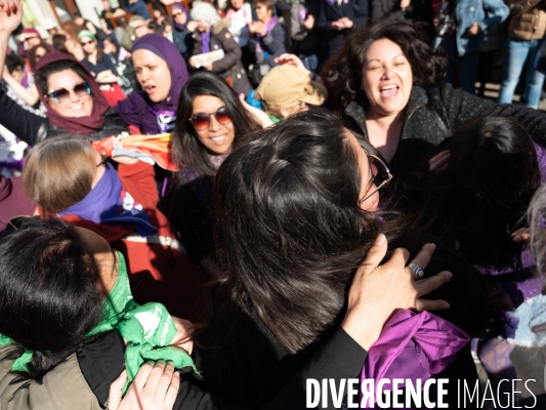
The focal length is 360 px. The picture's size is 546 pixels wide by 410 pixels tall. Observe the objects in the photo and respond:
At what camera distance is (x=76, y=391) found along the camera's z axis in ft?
3.65

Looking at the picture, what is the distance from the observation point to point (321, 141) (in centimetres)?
109

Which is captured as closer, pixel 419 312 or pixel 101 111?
pixel 419 312

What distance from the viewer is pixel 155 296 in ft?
5.89

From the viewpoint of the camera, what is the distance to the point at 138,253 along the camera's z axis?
5.94 feet

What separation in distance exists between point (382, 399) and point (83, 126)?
2.69 m

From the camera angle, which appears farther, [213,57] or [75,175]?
[213,57]

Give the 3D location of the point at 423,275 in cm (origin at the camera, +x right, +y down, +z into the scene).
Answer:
(48, 22, 117)

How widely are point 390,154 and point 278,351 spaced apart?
1609 mm

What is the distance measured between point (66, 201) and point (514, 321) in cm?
245

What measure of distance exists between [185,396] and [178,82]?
2.49 metres

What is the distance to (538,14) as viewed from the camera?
3.25 m

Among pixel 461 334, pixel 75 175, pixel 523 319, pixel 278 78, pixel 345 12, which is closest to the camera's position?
pixel 461 334

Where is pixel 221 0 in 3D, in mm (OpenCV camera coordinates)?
(-831, -3309, 5882)

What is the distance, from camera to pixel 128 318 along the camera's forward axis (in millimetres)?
1251

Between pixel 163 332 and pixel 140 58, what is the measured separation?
2.32 metres

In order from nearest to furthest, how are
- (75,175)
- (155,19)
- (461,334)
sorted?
(461,334) < (75,175) < (155,19)

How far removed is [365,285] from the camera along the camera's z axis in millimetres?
1066

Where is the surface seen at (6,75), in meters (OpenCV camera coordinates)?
(-2.68, -1.30, 3.60)

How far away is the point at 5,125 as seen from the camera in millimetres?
2609

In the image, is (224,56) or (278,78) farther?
(224,56)

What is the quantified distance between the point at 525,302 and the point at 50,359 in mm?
2295

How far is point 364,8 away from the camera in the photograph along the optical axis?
4423mm
